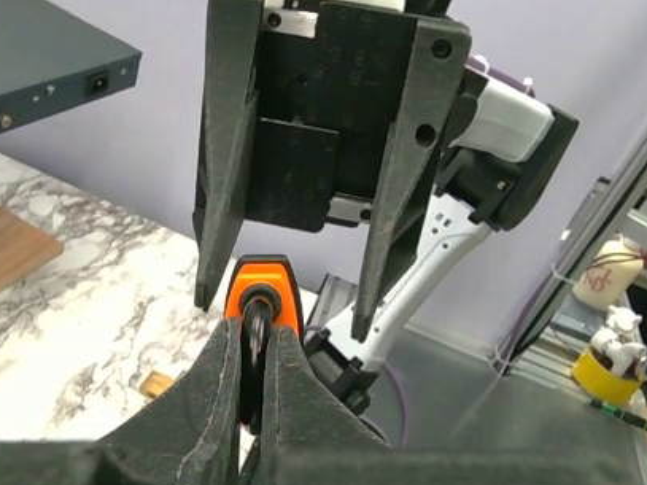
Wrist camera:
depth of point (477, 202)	0.621m
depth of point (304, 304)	0.939m
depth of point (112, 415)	0.669m
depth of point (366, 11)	0.245m
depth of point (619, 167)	0.798m
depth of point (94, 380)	0.697m
